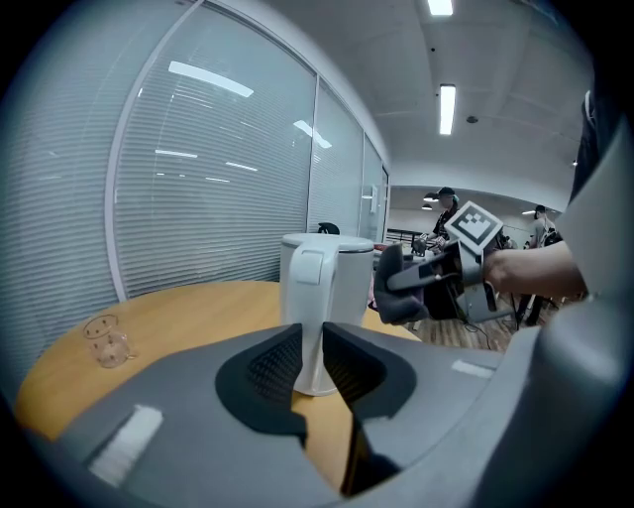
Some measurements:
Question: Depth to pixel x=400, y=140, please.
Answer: about 3184 millimetres

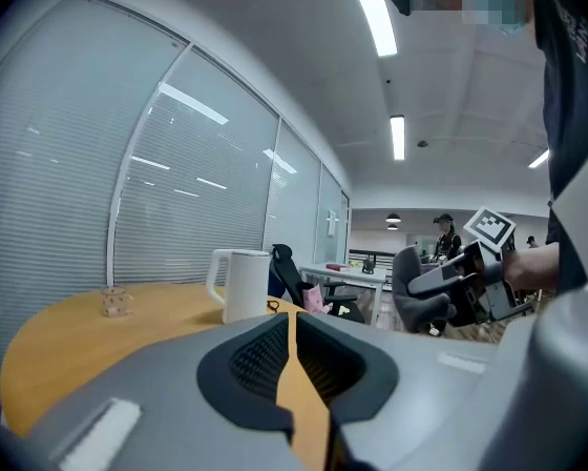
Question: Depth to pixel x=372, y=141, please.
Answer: about 3076 millimetres

